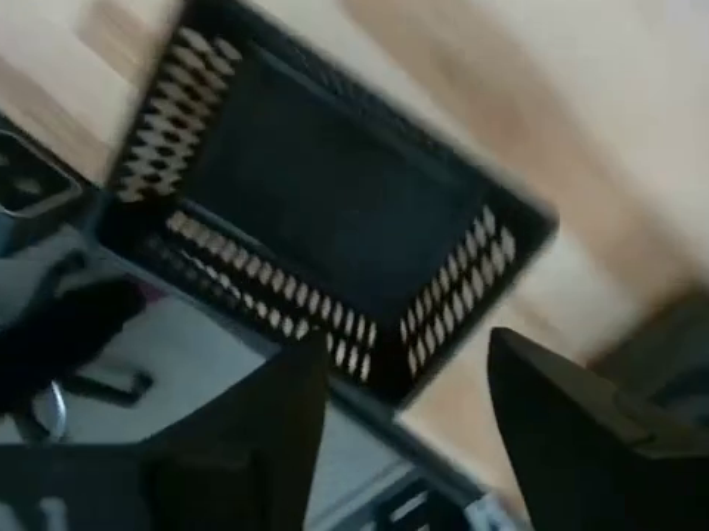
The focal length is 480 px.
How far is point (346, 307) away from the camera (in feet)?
0.815

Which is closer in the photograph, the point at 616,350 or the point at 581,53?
the point at 581,53

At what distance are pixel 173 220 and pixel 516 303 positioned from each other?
0.179 m

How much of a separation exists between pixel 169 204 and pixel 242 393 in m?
0.181

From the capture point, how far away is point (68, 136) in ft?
0.757

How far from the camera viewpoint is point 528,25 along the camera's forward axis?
0.200m

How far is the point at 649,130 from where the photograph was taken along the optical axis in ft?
0.695

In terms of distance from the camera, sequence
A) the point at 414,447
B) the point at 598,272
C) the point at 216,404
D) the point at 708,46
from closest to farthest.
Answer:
the point at 216,404 → the point at 708,46 → the point at 598,272 → the point at 414,447

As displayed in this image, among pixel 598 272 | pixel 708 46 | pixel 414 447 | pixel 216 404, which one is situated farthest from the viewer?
pixel 414 447

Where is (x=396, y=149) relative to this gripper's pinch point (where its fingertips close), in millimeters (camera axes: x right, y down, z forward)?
(7, -73, 112)

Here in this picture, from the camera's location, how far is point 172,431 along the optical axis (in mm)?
62

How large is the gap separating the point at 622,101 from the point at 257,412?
215 millimetres

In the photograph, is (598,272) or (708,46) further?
(598,272)

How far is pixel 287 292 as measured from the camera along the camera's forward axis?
239 millimetres

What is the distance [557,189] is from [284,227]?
0.436 feet

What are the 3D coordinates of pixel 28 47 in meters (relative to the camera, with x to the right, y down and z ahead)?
(-0.147, -0.098, 0.217)

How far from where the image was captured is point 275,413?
0.067 m

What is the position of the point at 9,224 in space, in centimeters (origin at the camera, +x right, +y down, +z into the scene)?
(-14.8, -1.7, 20.5)

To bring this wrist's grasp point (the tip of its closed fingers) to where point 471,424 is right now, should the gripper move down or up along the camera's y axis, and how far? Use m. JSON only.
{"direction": "down", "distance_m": 0.074}

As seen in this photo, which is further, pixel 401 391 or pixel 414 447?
pixel 414 447

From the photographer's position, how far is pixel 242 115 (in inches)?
8.67

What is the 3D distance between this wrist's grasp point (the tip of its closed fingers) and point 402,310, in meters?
0.141

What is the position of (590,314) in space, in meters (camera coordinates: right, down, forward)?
(0.124, 0.026, 0.248)

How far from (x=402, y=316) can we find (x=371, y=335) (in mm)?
20

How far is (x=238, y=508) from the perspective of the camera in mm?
51

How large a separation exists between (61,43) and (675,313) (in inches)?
12.57

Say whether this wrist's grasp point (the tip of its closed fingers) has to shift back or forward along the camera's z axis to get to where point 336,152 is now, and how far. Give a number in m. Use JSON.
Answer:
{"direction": "forward", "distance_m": 0.114}
